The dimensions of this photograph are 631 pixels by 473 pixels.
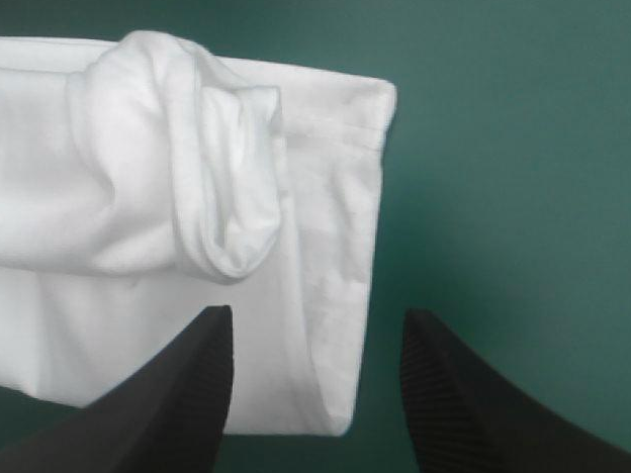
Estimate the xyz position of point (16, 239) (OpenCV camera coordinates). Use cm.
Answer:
(-10.0, 0.1, 16.8)

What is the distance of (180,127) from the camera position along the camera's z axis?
0.491ft

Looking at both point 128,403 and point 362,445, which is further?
point 362,445

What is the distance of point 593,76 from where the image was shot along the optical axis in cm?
17.3

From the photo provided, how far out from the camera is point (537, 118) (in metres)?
0.176

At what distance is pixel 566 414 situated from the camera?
0.586 ft

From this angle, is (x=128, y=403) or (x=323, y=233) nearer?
(x=128, y=403)

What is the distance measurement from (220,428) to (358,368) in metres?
0.082

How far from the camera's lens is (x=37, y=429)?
212 mm

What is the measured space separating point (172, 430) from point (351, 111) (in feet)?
0.432

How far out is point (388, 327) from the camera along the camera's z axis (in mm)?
187

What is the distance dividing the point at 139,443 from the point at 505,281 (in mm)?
144

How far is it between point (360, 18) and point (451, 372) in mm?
142

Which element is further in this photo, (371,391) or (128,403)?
(371,391)

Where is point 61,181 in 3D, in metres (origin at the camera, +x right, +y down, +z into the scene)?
(-0.085, -0.018, 0.167)

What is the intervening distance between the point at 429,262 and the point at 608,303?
6.1 cm

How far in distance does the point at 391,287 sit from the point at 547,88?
3.51 inches

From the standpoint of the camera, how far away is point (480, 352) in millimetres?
182

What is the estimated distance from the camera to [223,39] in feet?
0.638

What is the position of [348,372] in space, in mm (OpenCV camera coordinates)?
(12, 50, 186)

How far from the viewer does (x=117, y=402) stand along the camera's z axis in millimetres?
79
